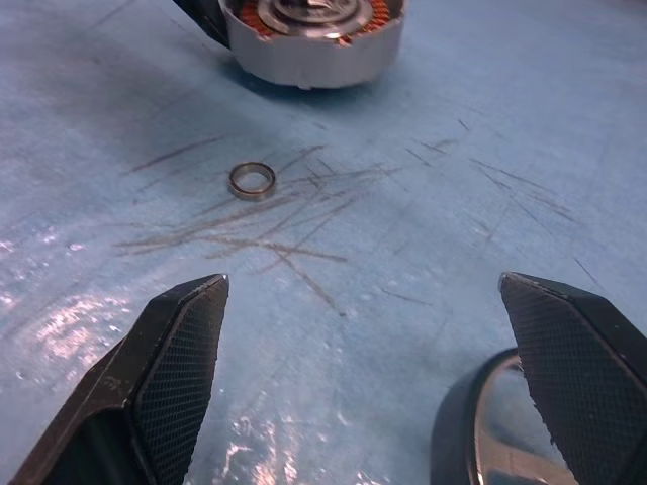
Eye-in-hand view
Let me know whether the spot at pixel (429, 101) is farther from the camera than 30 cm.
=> no
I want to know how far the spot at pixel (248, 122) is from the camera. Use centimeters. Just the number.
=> 19.9
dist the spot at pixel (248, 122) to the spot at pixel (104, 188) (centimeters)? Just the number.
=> 7.4
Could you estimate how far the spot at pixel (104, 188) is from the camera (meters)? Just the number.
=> 0.163
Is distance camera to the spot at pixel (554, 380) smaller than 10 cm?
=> yes
